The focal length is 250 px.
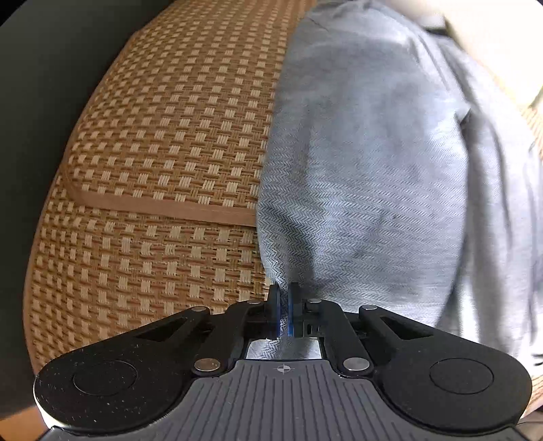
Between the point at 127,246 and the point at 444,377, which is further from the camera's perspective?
the point at 127,246

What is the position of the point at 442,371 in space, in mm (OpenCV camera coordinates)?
(44, 37, 48)

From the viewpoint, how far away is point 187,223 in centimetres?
15.5

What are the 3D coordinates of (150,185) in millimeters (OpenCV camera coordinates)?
(-88, -31, 158)

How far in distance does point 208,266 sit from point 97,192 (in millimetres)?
106

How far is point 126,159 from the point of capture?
6.32 inches

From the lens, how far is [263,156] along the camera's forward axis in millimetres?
170

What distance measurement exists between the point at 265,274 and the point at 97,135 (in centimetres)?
17.9

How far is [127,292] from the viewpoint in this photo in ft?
0.461

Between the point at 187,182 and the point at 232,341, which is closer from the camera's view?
the point at 232,341

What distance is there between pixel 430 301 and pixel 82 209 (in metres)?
0.261

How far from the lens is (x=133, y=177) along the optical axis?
15.8 centimetres

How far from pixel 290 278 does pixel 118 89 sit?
0.741ft

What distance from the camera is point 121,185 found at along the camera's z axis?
6.16 inches

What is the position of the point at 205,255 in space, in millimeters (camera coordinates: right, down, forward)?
(-43, 16, 151)

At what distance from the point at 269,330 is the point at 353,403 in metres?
0.056

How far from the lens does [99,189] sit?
15.4 centimetres

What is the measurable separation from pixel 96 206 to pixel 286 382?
0.177 metres

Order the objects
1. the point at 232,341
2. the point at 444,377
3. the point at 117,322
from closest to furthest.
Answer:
the point at 444,377 < the point at 232,341 < the point at 117,322

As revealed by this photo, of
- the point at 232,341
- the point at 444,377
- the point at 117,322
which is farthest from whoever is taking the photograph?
the point at 117,322

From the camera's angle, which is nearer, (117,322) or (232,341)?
(232,341)

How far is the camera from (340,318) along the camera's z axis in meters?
0.086

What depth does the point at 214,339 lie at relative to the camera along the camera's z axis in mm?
71
